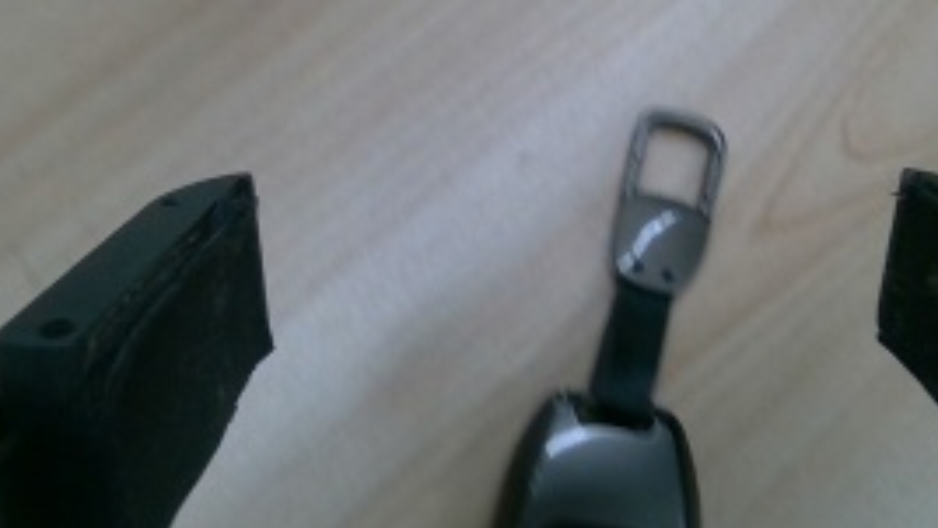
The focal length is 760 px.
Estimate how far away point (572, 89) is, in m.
0.184
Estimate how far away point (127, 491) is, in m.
0.067
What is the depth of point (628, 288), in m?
0.168
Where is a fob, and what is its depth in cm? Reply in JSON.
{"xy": [600, 505], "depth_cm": 14.2}
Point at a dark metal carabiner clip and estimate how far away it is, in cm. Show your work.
Pixel: (659, 229)
Endpoints: (644, 289), (688, 113)
Span in the image = √((688 - 644)² + (289 - 113)²) = 181 px
Real span ≈ 4.4 cm
Depth = focal length × real span / span in the image = 760 × 4.4 / 181 = 18.5 cm
